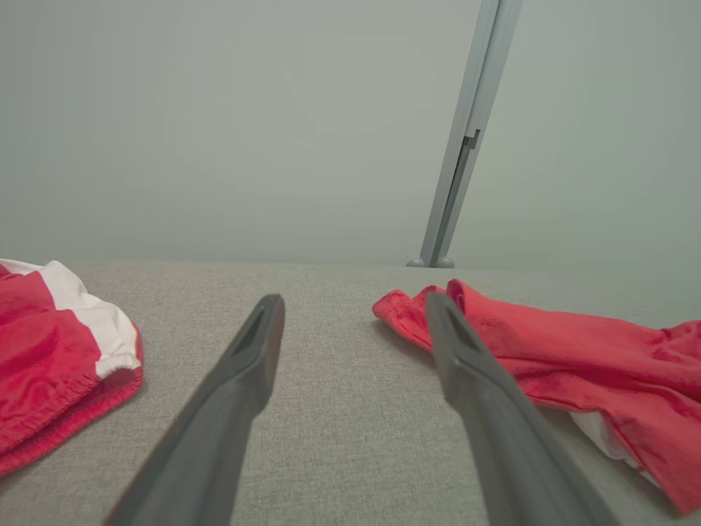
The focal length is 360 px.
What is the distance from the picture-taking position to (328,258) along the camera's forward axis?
721mm

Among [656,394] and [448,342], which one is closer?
[448,342]

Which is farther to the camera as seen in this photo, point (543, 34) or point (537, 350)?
point (543, 34)

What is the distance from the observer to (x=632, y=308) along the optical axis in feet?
1.304

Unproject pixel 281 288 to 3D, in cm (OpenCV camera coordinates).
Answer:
(-6.8, 2.5, 35.6)

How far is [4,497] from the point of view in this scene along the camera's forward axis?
0.515 ft

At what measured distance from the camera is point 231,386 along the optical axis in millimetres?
73

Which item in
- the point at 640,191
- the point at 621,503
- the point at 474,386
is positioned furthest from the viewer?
the point at 640,191

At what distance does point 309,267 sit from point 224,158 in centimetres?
31.0

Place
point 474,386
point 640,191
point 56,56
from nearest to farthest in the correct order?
point 474,386 < point 56,56 < point 640,191

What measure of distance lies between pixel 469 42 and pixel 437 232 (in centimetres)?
33.7

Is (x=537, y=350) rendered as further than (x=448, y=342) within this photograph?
Yes

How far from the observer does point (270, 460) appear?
18.6 centimetres

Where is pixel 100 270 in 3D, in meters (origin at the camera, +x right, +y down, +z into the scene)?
(-0.247, 0.008, 0.357)

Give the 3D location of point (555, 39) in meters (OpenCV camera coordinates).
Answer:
(0.350, -0.383, 0.604)

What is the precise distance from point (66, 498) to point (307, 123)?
0.561 meters

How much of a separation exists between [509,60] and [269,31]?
397mm

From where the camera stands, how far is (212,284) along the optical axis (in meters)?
0.350

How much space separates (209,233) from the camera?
2.169 ft

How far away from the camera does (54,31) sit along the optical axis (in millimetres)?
494

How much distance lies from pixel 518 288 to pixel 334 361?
0.264 meters

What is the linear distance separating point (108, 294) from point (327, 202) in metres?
0.416

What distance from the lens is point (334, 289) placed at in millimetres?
363
